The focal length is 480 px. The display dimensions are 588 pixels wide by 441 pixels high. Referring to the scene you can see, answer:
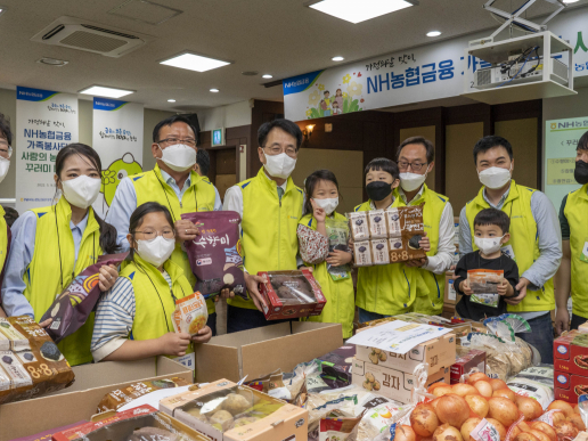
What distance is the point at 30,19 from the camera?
4534 millimetres

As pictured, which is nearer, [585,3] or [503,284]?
[503,284]

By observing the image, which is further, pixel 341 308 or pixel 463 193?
pixel 463 193

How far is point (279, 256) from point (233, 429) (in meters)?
1.50

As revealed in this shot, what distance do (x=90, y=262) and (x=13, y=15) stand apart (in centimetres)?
370

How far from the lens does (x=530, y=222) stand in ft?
8.16

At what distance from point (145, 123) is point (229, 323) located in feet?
24.5

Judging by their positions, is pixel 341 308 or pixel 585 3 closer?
pixel 341 308

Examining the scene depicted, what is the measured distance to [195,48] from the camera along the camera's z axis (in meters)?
5.42

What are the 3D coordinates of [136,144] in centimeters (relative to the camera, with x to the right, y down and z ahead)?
(-269, -130, 816)

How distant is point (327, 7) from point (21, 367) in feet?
12.8

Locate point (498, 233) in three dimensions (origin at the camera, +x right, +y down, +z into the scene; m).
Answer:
(0.98, 0.06, 2.37)

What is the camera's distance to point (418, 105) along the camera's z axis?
7.59 m

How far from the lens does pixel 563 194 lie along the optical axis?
4.32m

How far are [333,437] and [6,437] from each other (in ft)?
2.77

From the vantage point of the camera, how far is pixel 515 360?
1.88 m

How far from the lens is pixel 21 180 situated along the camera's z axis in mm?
7166

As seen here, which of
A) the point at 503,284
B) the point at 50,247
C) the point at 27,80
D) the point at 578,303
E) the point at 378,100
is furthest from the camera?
the point at 27,80

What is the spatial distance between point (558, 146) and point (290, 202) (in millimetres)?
2974

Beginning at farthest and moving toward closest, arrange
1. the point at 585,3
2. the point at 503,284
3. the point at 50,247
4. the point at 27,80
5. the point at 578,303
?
the point at 27,80, the point at 585,3, the point at 578,303, the point at 503,284, the point at 50,247

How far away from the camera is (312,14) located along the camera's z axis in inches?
176

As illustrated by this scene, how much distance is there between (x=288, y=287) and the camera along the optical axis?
2.19m

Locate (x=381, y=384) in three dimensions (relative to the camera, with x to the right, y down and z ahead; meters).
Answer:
(0.28, 0.53, 1.58)
